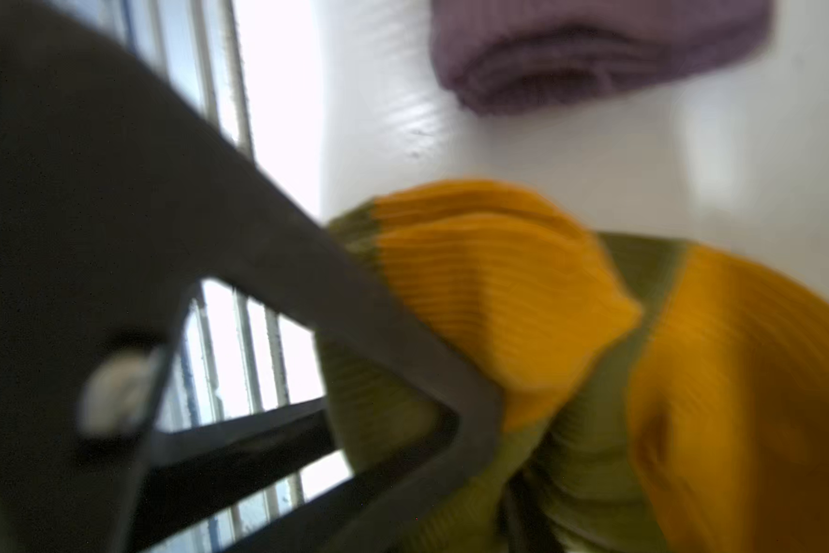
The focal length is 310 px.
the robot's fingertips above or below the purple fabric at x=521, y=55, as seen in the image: Below.
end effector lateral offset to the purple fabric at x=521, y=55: Right: 0.019 m.
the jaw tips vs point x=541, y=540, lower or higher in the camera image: Higher.
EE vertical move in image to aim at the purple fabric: Up.
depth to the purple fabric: 0.071 m.
